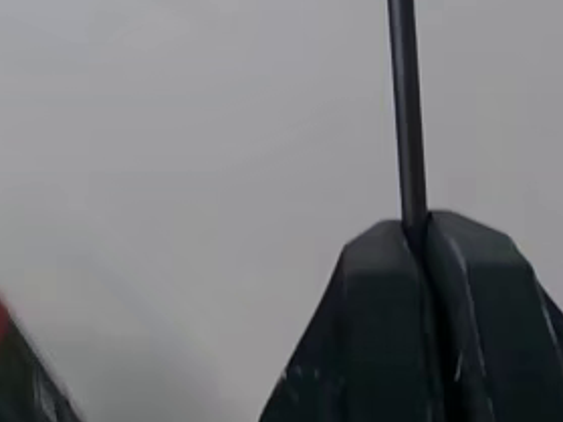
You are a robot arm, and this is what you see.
In this picture, how far from the camera is pixel [342, 398]? A rough figure will do. 64 millimeters
How far are pixel [519, 307] and pixel [386, 350] from each other? A rough figure will do. 13 millimeters
Give the 3D distance separating pixel [432, 374] and pixel [396, 376]. A rough figure will do. 3 millimeters
